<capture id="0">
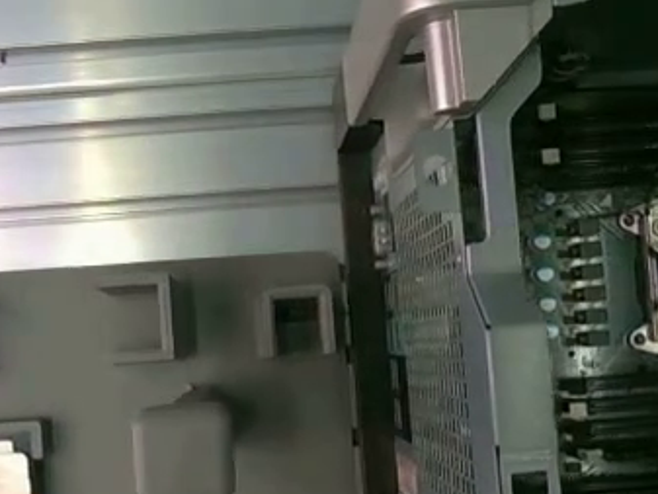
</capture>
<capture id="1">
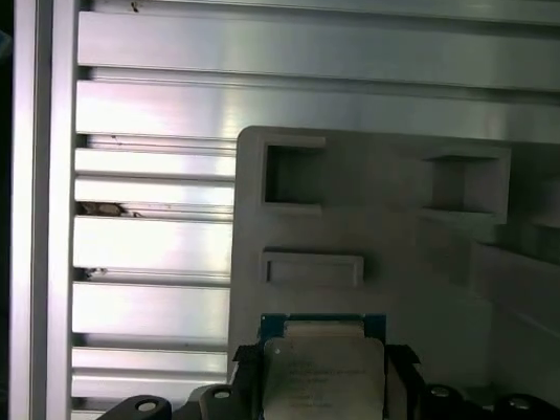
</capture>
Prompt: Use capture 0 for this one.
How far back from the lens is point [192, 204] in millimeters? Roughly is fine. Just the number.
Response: 376

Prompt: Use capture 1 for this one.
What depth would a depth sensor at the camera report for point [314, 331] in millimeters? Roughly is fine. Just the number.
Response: 147

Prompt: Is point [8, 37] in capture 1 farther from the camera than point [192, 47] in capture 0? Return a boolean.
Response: True

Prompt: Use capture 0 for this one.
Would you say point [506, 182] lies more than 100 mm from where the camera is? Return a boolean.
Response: True

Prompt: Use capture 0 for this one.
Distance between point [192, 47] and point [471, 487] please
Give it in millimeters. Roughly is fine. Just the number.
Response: 254

